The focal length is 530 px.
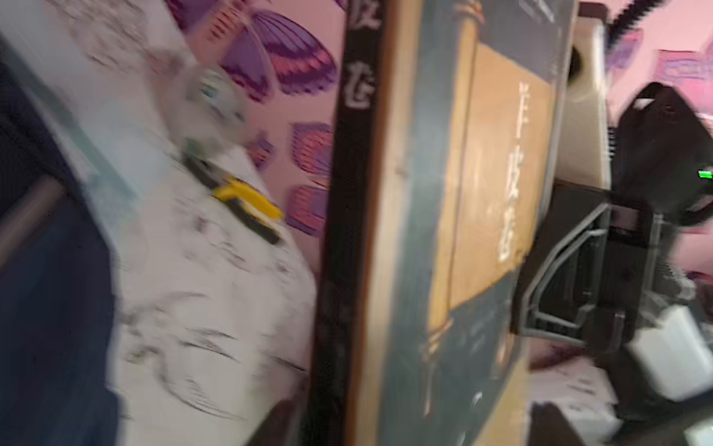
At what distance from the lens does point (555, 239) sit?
0.204 meters

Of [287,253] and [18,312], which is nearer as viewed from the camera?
[18,312]

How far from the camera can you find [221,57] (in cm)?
74.5

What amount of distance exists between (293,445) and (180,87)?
0.541 metres

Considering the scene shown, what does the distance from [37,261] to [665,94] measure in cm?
35.7

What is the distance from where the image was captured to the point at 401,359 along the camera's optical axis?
0.098 meters

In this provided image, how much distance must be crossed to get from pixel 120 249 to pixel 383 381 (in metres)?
0.425

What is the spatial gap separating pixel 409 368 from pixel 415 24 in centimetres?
5.8

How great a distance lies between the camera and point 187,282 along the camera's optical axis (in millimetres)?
533

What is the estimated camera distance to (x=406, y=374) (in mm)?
101

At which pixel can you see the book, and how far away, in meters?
(425, 163), 0.093 meters

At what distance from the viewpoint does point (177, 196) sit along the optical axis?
560mm

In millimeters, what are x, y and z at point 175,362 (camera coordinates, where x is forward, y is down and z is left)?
(489, 105, 149)

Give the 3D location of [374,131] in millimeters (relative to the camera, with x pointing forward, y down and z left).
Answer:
(81, -14, -3)

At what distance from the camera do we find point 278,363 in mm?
635

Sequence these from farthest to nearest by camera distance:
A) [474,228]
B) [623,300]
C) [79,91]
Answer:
[79,91] → [623,300] → [474,228]

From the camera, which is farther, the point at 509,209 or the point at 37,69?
the point at 37,69

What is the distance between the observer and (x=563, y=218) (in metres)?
0.214
